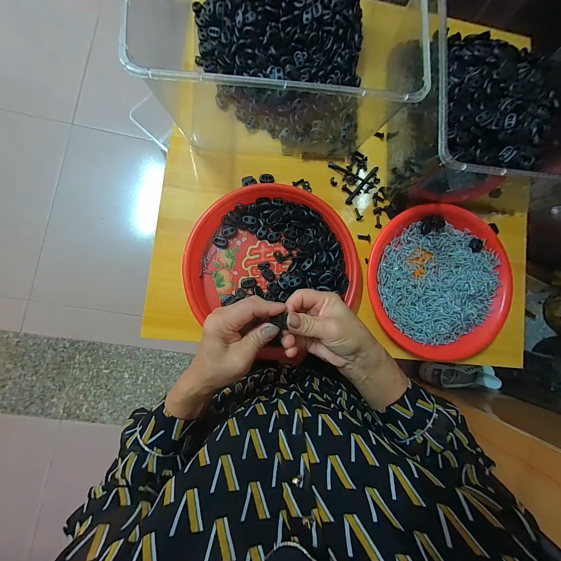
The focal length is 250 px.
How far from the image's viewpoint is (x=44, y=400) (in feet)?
2.563

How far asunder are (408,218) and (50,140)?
1.371 metres

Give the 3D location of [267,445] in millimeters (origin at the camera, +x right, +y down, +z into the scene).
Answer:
(-12, 154, 231)

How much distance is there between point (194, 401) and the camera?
0.260 m

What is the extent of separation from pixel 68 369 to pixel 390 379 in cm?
97.8

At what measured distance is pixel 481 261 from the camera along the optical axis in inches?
14.89

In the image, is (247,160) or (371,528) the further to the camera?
(247,160)

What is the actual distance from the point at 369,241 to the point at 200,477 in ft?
1.157

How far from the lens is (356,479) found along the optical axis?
204 millimetres

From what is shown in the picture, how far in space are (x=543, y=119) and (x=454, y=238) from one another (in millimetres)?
225

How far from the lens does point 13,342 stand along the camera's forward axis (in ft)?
2.558

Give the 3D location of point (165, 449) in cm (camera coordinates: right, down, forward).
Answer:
(-12.5, 18.4, 26.9)

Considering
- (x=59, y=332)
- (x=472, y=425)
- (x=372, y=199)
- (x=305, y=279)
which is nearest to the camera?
(x=305, y=279)

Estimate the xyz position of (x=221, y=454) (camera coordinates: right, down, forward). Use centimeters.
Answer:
(-5.2, 15.5, 21.9)

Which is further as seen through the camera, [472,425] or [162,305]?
[472,425]

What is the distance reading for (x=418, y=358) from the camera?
0.367 metres

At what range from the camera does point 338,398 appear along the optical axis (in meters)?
0.365

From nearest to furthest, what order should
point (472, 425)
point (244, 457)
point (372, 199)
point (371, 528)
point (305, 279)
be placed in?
point (371, 528), point (244, 457), point (305, 279), point (372, 199), point (472, 425)

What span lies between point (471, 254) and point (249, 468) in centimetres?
41.5

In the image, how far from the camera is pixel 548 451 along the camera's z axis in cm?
47.4

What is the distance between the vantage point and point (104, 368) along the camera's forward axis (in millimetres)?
805

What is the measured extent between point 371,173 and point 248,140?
0.197m

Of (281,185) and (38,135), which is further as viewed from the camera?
(38,135)
